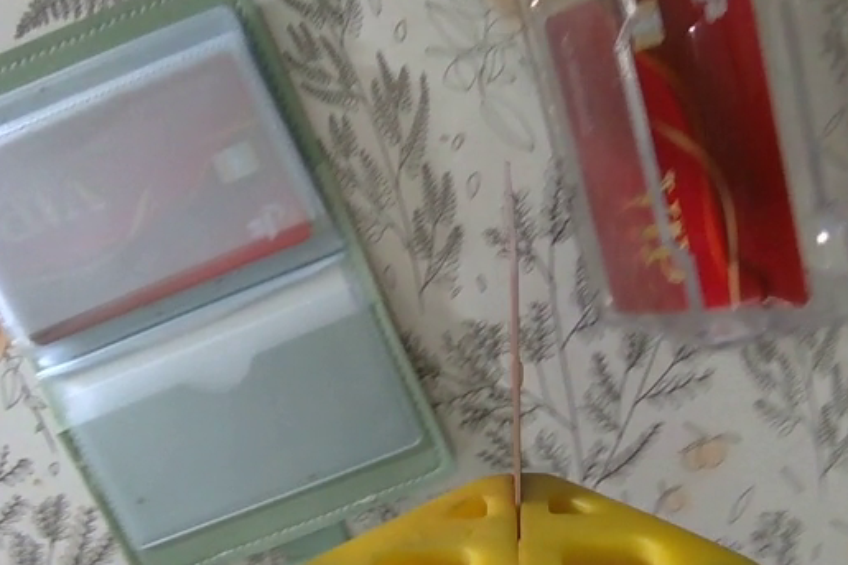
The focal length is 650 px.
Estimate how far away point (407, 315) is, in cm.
19.5
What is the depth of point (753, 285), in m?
0.16
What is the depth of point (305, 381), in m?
0.19
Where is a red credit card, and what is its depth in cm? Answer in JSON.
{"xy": [703, 79], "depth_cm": 15.1}
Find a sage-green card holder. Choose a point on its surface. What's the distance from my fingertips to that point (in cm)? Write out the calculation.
Where the fingertips would meet: at (516, 506), depth ≈ 9.3 cm
Sage-green card holder: at (172, 266), depth ≈ 17.6 cm
Ahead = object depth - fingertip depth = 17.6 - 9.3 = 8.3 cm
Right of the fingertips ≈ -9.4 cm
Down from the fingertips ≈ -3.4 cm
Total distance = √(ahead² + right² + down²) = √(8.3² + (-9.4)² + (-3.4)²) = 13.0 cm
